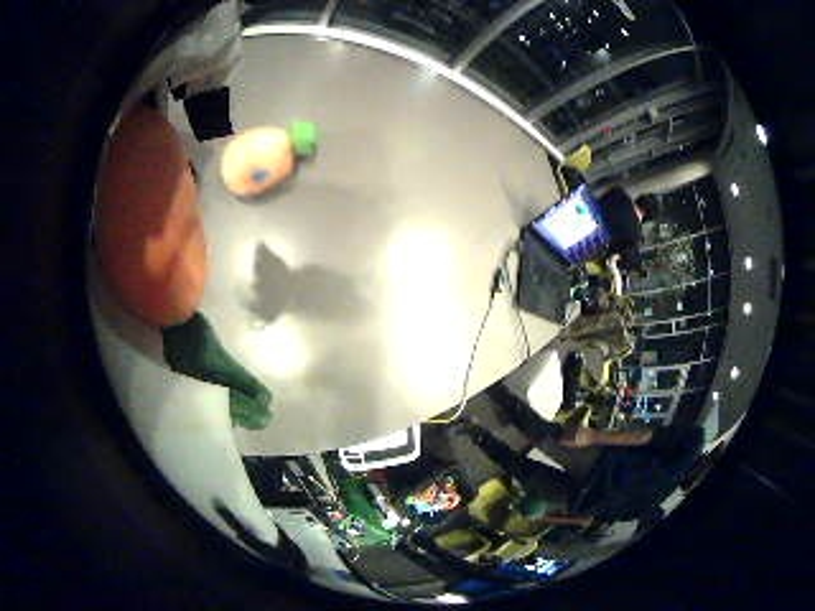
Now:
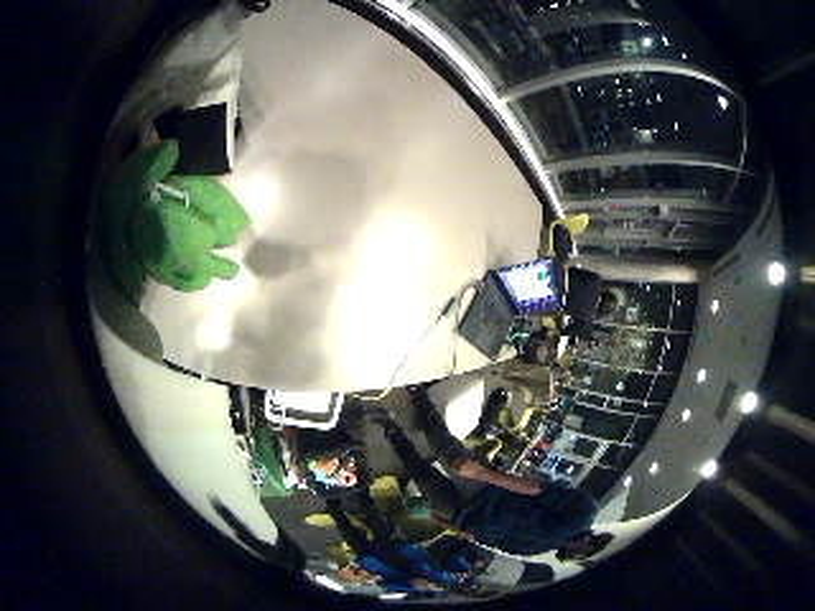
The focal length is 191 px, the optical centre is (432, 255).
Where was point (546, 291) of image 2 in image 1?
[590, 225]
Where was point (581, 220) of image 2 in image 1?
[584, 153]
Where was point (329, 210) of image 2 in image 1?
[315, 213]
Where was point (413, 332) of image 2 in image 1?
[470, 324]
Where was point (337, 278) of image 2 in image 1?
[353, 290]
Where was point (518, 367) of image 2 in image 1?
[584, 323]
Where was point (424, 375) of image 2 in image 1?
[499, 369]
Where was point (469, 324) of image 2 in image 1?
[526, 293]
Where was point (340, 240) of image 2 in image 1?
[340, 244]
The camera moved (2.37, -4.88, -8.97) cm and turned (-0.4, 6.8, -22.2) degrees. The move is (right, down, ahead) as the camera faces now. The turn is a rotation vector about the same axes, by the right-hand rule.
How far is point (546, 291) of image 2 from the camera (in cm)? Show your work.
Same point in image 1: (590, 225)
Lens distortion: too large to triangulate
Depth ≈ 68.6 cm
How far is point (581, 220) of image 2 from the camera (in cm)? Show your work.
Same point in image 1: (584, 153)
Lens distortion: too large to triangulate
Depth ≈ 187.0 cm
